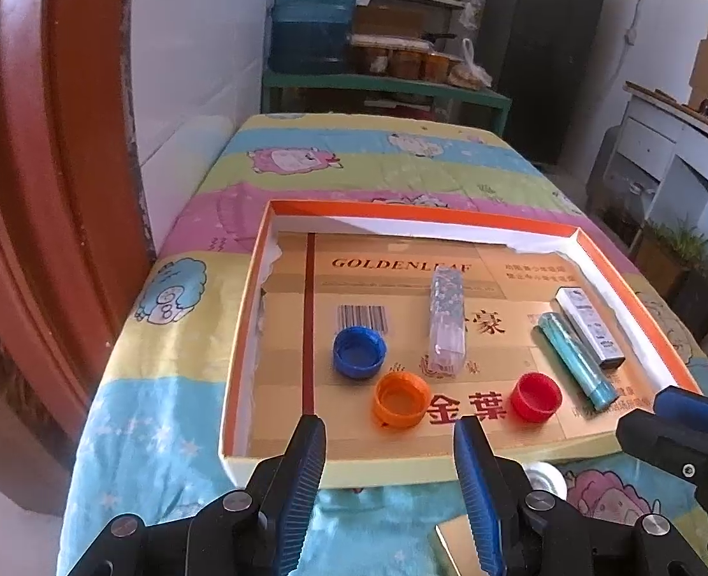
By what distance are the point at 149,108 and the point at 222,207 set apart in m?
0.13

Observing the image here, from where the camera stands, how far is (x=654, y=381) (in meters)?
0.23

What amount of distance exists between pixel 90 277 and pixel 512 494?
265 millimetres

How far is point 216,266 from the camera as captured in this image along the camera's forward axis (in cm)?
29.8

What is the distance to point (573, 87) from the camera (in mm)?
1925

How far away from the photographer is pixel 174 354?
0.22 meters

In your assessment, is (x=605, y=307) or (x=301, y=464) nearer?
(x=301, y=464)

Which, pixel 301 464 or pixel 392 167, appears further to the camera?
pixel 392 167

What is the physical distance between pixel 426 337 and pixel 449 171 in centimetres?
33.2

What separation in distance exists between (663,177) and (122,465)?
5.491 feet

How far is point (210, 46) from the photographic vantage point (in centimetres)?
42.6

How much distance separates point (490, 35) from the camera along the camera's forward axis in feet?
6.16

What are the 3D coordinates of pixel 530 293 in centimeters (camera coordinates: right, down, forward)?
(14.4, 0.3, 30.1)

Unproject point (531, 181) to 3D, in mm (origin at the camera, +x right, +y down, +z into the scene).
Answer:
(261, -165, 535)

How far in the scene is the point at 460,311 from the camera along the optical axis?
0.802ft

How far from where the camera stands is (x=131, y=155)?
0.826ft

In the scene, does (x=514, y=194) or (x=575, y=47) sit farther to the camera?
(x=575, y=47)

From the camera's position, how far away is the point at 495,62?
74.52 inches

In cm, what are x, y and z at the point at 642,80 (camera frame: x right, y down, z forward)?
(158.4, -124.9, 156.1)

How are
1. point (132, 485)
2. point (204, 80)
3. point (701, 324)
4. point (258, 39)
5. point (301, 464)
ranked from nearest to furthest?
point (301, 464), point (132, 485), point (204, 80), point (258, 39), point (701, 324)

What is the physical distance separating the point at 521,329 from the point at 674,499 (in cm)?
16.7

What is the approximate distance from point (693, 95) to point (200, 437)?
2.28m

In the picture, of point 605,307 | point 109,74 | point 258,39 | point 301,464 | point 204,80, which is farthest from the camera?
point 258,39
